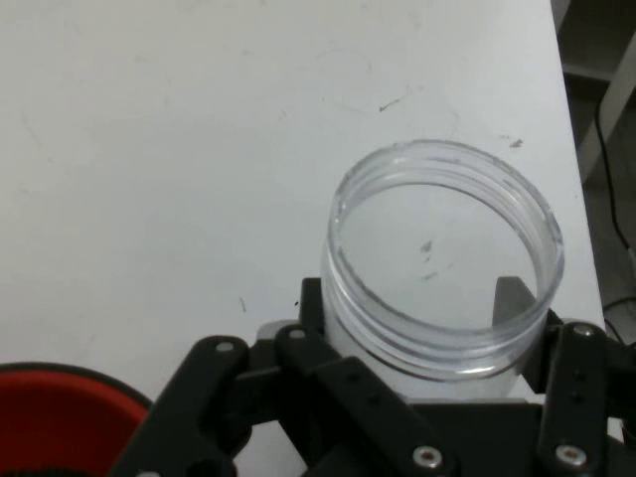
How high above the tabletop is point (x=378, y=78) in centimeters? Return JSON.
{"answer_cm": 0.0}
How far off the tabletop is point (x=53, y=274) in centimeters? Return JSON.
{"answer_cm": 0.0}
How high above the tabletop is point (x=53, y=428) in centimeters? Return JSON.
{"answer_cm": 3.6}
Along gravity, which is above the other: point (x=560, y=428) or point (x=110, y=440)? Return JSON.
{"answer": "point (x=560, y=428)"}
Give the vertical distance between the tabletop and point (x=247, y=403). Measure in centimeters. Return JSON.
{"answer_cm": 15.9}
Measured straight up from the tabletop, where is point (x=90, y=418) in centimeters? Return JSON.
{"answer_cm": 4.7}
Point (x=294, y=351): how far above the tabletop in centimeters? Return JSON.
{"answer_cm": 16.8}
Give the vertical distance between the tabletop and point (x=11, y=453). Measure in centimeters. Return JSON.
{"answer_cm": 2.5}
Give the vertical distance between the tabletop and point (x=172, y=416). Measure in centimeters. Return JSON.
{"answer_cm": 17.9}
